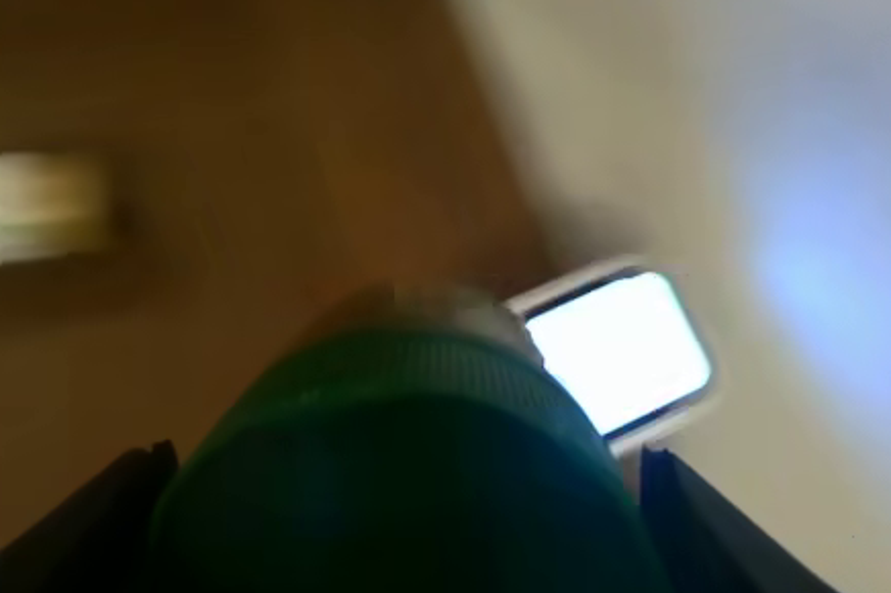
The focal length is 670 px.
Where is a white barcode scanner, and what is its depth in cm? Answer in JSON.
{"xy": [620, 352], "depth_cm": 32.0}
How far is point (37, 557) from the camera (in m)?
0.06
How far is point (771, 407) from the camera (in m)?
0.35
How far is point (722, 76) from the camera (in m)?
0.33
